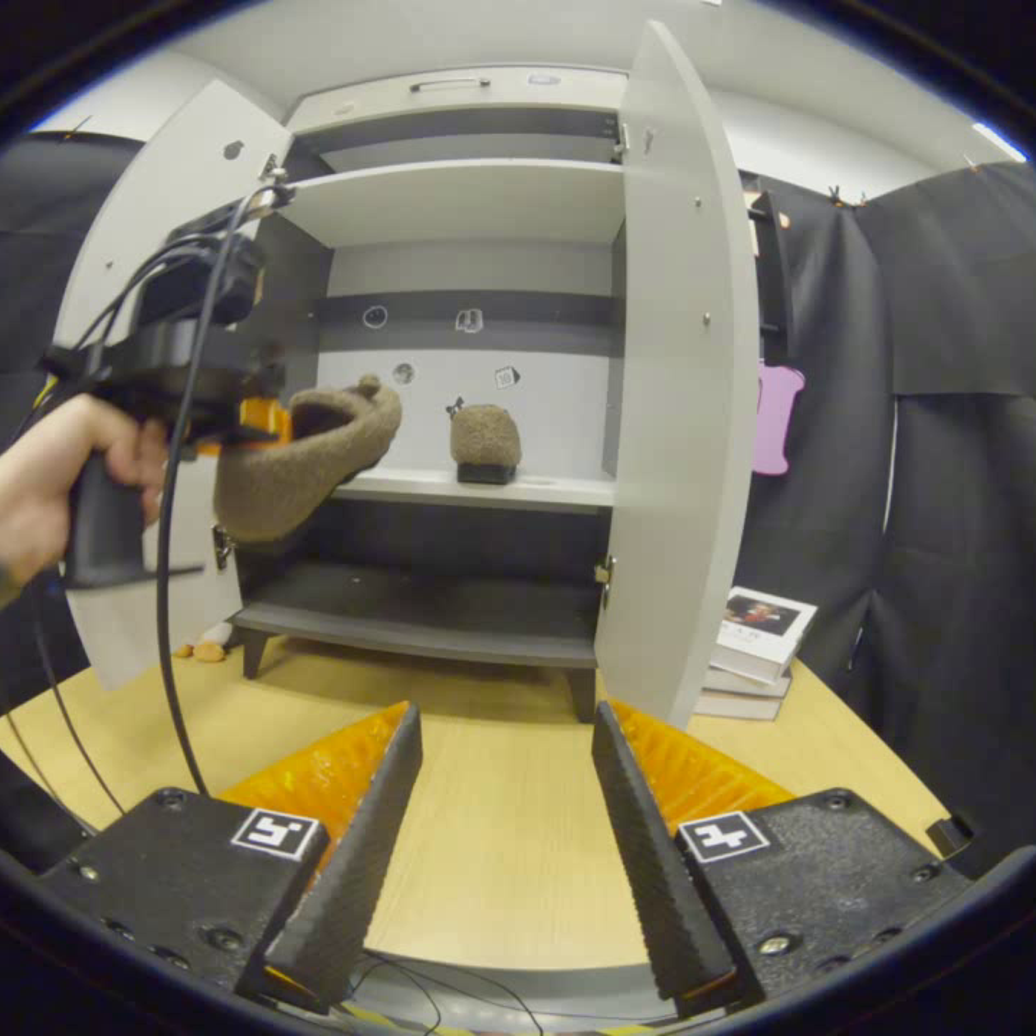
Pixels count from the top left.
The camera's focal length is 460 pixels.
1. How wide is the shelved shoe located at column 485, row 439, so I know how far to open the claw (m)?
0.071 metres
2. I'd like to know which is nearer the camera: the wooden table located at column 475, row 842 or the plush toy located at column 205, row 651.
the wooden table
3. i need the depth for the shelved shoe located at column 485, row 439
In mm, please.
448 millimetres
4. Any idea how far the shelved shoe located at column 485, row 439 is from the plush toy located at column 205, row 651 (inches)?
22.3 inches
